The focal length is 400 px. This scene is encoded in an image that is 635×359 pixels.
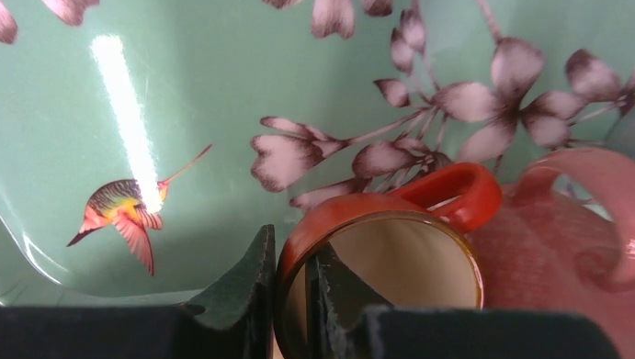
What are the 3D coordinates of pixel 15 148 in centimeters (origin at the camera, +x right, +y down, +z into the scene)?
(-11.6, -1.2, 14.4)

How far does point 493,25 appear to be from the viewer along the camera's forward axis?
0.441ft

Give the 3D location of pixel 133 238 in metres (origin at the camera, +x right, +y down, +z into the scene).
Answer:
(-0.081, 0.026, 0.169)

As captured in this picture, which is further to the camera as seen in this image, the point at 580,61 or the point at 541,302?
the point at 580,61

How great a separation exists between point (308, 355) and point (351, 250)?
0.04m

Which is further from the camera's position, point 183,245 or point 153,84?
point 183,245

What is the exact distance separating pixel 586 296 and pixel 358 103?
0.09 metres

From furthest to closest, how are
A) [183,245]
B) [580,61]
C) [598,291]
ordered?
[183,245]
[580,61]
[598,291]

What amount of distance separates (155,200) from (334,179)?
2.90 inches

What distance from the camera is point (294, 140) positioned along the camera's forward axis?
0.495 feet

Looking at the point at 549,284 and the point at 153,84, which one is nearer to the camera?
the point at 549,284

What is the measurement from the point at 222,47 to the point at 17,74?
0.07 meters

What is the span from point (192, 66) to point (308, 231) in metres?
0.07

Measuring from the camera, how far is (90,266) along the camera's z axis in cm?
17.6

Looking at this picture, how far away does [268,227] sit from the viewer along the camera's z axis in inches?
5.56

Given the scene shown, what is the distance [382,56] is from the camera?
13.7 centimetres

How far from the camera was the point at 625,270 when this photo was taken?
3.71 inches

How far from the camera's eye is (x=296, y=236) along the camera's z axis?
129mm

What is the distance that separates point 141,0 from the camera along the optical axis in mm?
122

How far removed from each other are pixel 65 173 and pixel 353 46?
0.12m

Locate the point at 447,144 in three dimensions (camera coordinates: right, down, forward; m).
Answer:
(0.050, -0.013, 0.157)

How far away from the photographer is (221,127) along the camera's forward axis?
14.6 centimetres

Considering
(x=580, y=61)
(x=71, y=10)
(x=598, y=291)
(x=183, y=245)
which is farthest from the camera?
(x=183, y=245)
